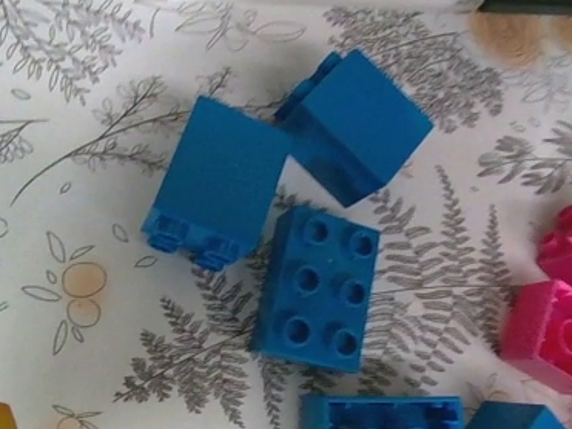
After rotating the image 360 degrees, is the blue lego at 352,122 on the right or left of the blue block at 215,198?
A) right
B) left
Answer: A
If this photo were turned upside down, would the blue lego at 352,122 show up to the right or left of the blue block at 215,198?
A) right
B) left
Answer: B
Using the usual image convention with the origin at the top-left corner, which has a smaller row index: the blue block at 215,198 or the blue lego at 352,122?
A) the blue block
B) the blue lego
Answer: B
